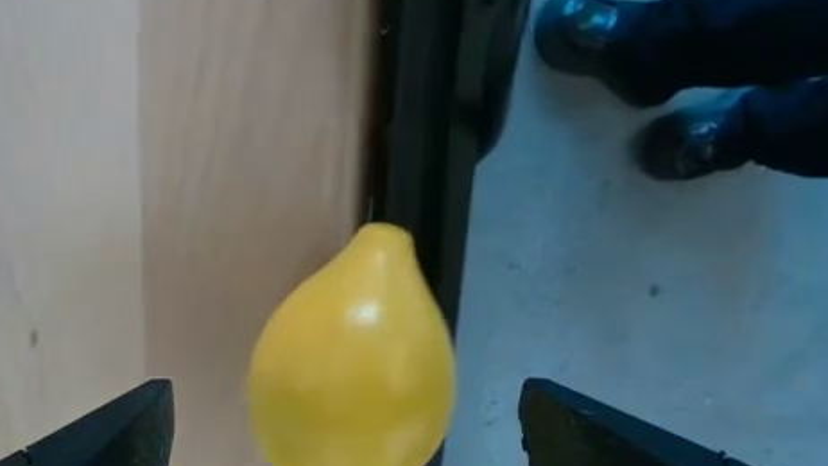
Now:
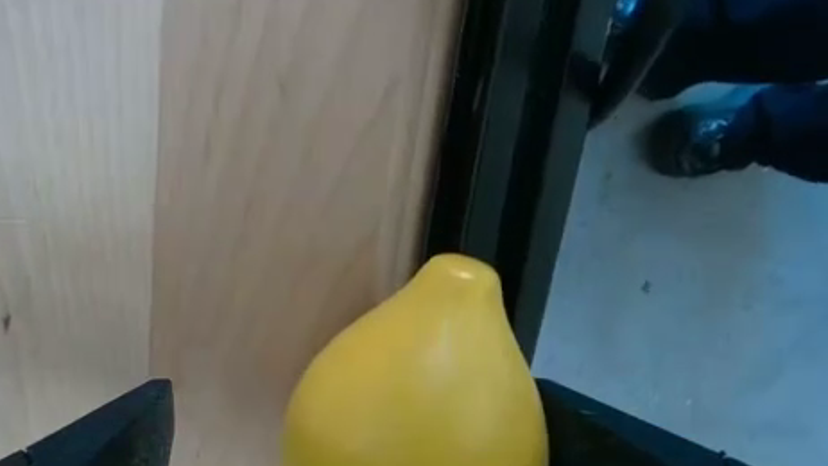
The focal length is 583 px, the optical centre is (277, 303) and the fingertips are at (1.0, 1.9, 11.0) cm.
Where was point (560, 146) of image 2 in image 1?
[454, 170]
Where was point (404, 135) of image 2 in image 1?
[334, 171]
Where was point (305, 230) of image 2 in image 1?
[263, 242]
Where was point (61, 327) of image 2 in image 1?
[76, 341]
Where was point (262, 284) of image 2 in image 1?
[233, 288]
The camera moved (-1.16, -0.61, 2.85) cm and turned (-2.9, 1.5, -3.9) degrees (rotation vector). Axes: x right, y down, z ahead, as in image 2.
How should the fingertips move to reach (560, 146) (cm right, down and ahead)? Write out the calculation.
Same point in image 1: (454, 170)
Lens distortion: small
Without the rotation = (454, 170) rotated by (2.9, -1.5, 3.9) degrees = (449, 152)
Shift in x = 449 - 560 = -111 px
Pixels from centre = 449 - 277 = 172 px
Depth = (focal length * move right - pixels from centre * move ahead) / shift = (583 * (-1.16) - 172 * 2.85) / (-111) = (-676.28 - 490.2) / (-111) = -1166.48 / (-111) = 10.5 cm
Right of the camera = (x - centre x) * depth / focal length = (560 - 277) * 10.5 / 583 = 5.1 cm
Down from the camera = (y - centre y) * depth / focal length = (146 - 303) * 10.5 / 583 = -2.8 cm
Offset = (right, down, depth) - fingertips = (5.1, -2.8, 10.5) - (1.0, 1.9, 11.0) = (4.1, -4.7, -0.5) cm
Between the fingers? no
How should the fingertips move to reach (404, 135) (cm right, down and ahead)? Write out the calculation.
Same point in image 1: (334, 171)
Lens distortion: small
Without the rotation = (334, 171) rotated by (2.9, -1.5, 3.9) degrees = (329, 144)
Shift in x = 329 - 404 = -75 px
Pixels from centre = 329 - 277 = 52 px
Depth = (focal length * move right - pixels from centre * move ahead) / shift = (583 * (-1.16) - 52 * 2.85) / (-75) = (-676.28 - 148.2) / (-75) = -824.48 / (-75) = 11.0 cm
Right of the camera = (x - centre x) * depth / focal length = (404 - 277) * 11.0 / 583 = 2.4 cm
Down from the camera = (y - centre y) * depth / focal length = (135 - 303) * 11.0 / 583 = -3.2 cm
Offset = (right, down, depth) - fingertips = (2.4, -3.2, 11.0) - (1.0, 1.9, 11.0) = (1.4, -5.1, 0.0) cm
Between the fingers? no
